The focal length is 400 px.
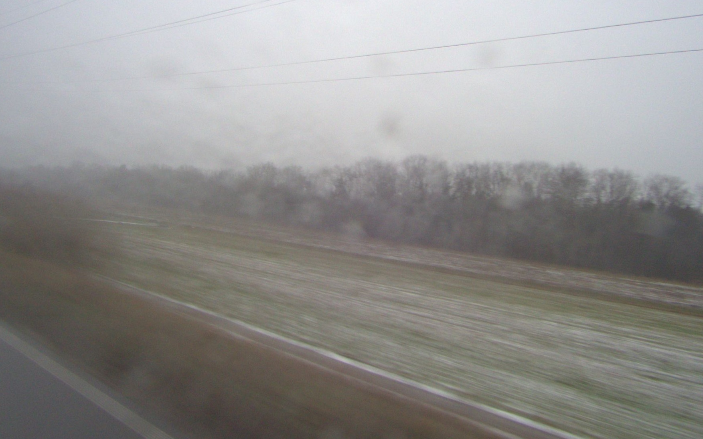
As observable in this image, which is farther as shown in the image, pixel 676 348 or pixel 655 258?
pixel 655 258

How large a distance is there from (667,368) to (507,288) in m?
22.7

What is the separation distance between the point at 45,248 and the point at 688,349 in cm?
3098

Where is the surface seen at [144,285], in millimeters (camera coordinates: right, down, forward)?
(-11201, 3458, 21718)

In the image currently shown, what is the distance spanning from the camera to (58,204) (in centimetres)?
1281

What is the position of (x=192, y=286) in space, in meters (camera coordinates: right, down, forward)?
(-9.35, 3.82, 23.50)

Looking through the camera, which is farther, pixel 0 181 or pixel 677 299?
pixel 677 299

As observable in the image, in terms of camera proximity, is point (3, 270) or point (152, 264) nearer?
point (3, 270)

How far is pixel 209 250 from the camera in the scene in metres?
43.3

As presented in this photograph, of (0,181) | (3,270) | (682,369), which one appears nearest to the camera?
(3,270)

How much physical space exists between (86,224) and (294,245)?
48629mm

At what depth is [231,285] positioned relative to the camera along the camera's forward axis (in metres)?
25.3

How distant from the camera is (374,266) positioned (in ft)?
153

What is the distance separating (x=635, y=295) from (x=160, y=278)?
50867mm

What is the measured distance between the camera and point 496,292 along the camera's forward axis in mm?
37027

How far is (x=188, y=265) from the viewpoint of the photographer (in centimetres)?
3088

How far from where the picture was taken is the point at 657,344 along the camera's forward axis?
74.1 feet

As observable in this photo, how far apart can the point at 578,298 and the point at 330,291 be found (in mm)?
27408

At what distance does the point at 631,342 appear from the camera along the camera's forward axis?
22.2 meters

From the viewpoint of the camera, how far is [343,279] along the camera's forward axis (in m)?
33.8

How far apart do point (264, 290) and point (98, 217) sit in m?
13.1

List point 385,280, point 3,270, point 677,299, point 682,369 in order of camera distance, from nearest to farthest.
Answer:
point 3,270 → point 682,369 → point 385,280 → point 677,299

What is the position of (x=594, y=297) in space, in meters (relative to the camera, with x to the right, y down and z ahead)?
(25.72, 7.93, 40.84)
